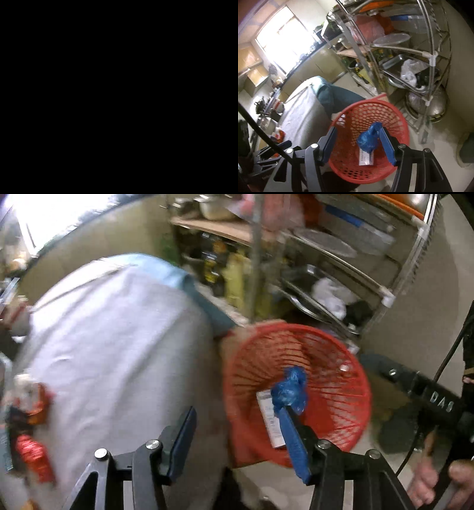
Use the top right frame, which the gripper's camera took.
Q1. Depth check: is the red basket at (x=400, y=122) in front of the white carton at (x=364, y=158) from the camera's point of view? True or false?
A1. True

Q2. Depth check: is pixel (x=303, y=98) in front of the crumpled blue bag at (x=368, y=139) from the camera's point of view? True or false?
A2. False

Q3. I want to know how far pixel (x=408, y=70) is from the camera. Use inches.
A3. 13.4 in

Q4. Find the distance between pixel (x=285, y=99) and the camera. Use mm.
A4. 1322 mm

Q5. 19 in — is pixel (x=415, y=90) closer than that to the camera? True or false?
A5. True

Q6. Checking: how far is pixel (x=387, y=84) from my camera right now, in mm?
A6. 595 mm

